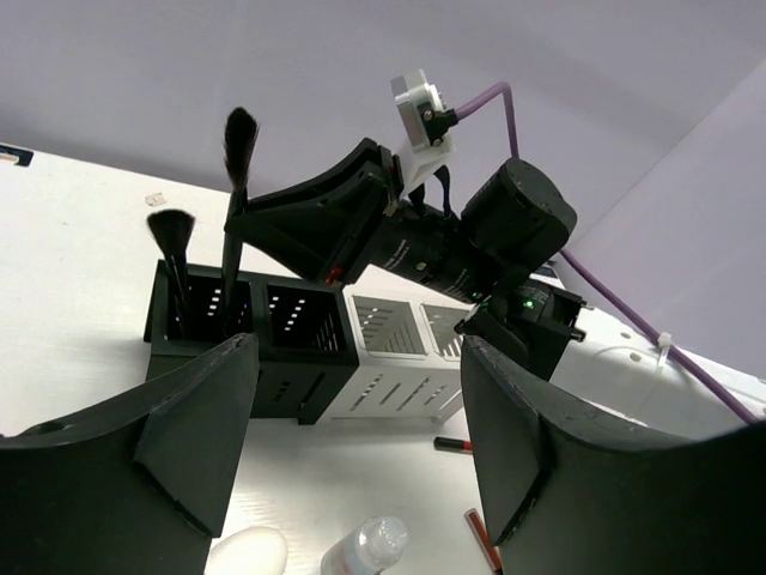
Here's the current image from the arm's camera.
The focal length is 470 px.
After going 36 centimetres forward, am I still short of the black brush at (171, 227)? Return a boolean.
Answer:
false
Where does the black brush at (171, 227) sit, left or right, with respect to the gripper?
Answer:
left
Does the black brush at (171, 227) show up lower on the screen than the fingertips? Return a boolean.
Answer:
false
